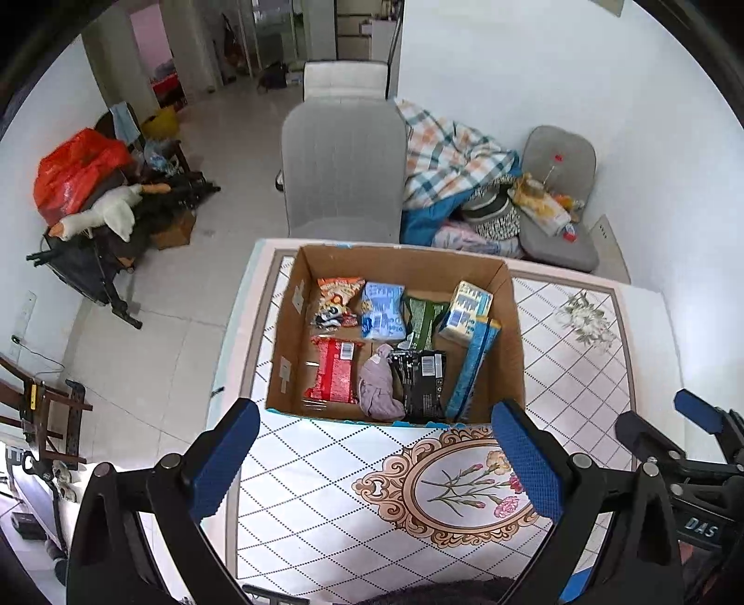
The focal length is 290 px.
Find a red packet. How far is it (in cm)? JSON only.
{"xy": [334, 353], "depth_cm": 42.9}
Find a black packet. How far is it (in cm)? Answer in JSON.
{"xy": [419, 370], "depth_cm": 42.8}
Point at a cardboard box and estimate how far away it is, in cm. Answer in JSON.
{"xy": [430, 274], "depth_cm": 46.9}
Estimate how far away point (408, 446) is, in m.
0.409
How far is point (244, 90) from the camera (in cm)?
266.1
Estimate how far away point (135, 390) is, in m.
1.085
